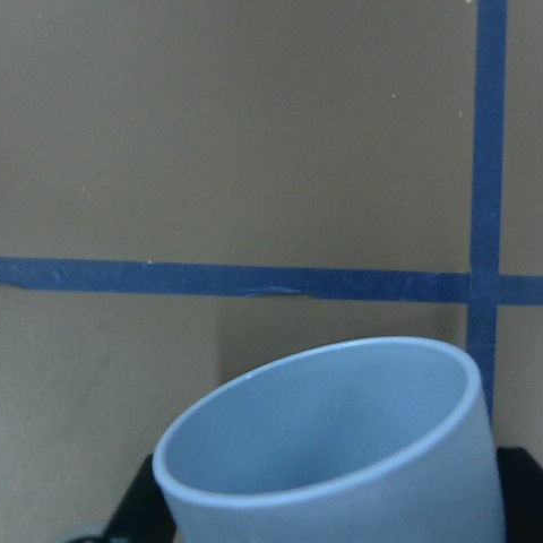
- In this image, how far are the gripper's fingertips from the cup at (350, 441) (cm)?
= 1.0
